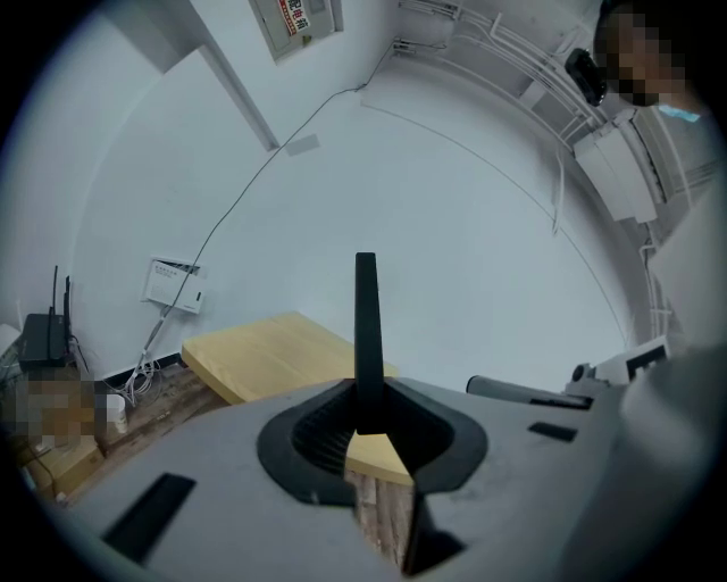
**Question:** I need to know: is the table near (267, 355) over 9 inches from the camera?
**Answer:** Yep

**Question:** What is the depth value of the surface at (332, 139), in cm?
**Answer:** 80.6 centimetres

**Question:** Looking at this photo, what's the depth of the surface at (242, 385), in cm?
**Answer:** 24.9 centimetres

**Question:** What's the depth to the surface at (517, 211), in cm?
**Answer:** 81.3 centimetres

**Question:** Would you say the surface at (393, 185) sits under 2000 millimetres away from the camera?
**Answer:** Yep

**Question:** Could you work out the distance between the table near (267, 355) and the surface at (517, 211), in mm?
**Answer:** 1442 millimetres

